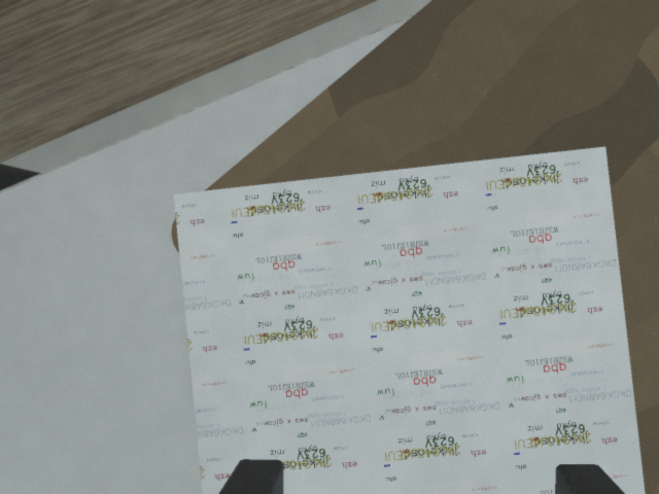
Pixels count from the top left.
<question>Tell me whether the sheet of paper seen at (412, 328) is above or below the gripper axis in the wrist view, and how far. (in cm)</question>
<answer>Offset is 1.8cm up.</answer>
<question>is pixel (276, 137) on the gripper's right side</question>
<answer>No.</answer>
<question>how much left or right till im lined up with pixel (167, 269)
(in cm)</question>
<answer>From here, 11.5cm left.</answer>
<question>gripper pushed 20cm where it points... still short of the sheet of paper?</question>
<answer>No.</answer>
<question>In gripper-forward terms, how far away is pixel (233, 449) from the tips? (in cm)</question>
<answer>12.9cm in the pointing direction.</answer>
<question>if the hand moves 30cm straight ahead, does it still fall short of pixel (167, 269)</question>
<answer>No.</answer>
